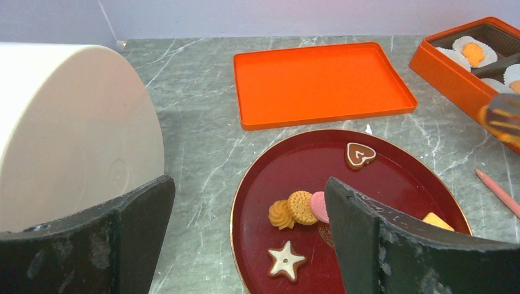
Q: Is the brown heart cookie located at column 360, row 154 situated farther than 6 inches from the tips of the gripper's fingers, straight-line?
A: Yes
Q: If the star were slid to the plate located at column 297, row 165, which way would it move in the image, down or up?
A: up
Q: For lining up with the plate located at column 297, row 165, which lateral direction is correct for the gripper?
A: right
Q: To close up the space between the gripper and the star, which way should the gripper move sideways?
A: right
Q: Would the fingertips overshoot the plate located at column 297, row 165 if the gripper advanced 2.8 inches?
A: No
